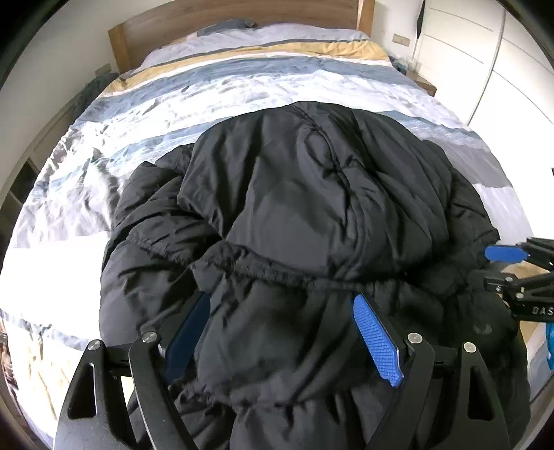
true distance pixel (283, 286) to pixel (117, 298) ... 0.14 m.
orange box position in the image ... Not in this picture.
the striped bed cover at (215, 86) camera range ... 0.53 m.
